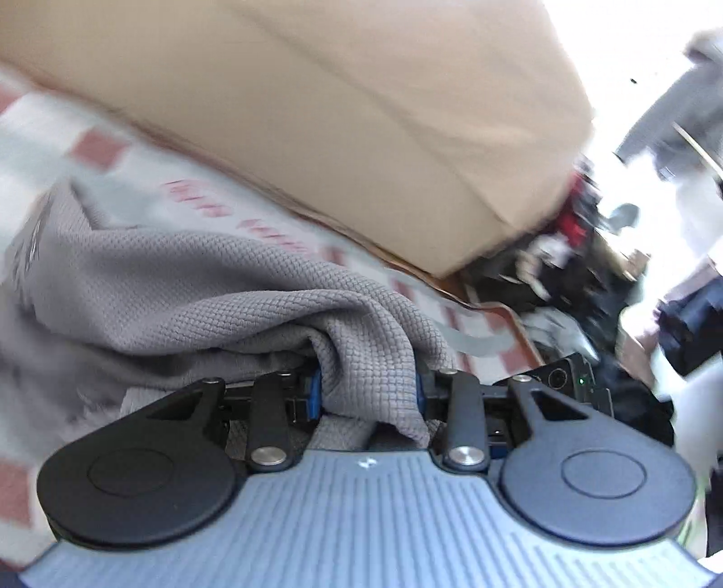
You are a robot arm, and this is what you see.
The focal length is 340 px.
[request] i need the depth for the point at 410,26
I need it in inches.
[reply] 12.6
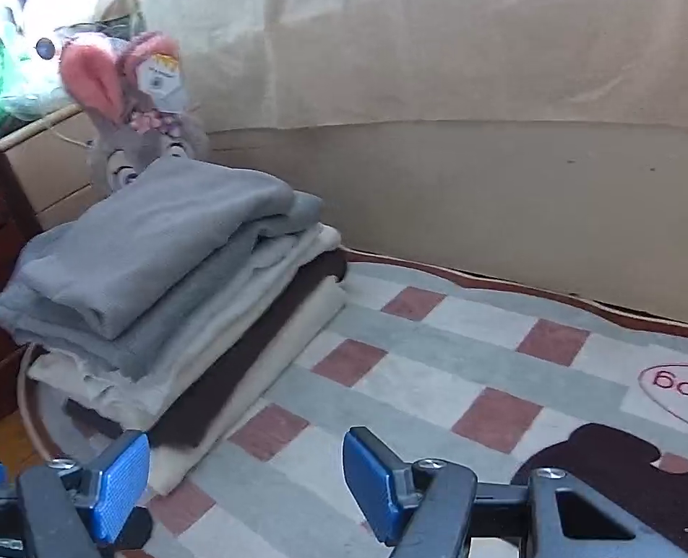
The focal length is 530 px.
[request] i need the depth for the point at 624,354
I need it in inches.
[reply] 20.5
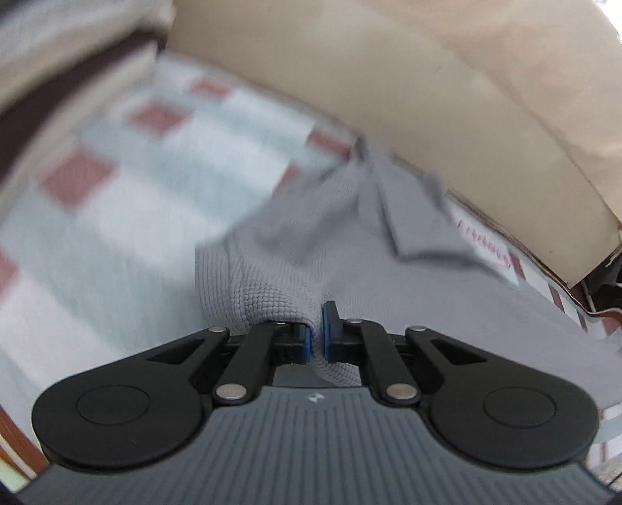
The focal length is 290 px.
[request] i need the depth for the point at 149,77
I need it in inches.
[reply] 12.5
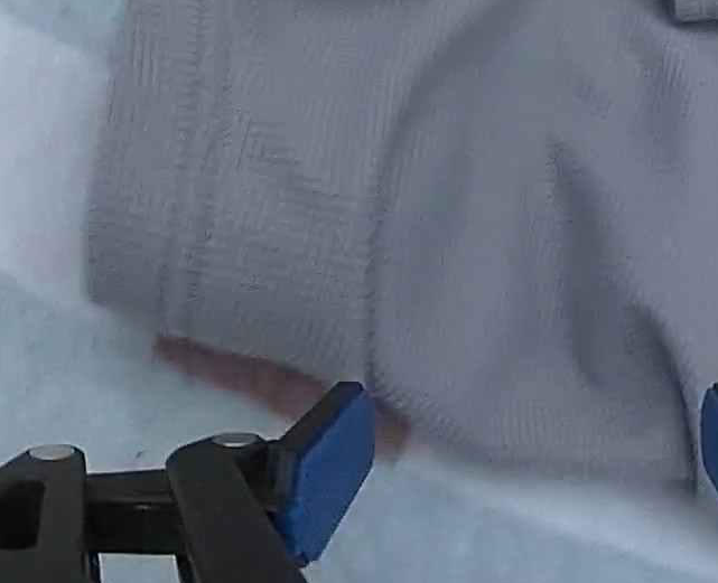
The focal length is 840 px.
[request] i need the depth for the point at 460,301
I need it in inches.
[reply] 8.4
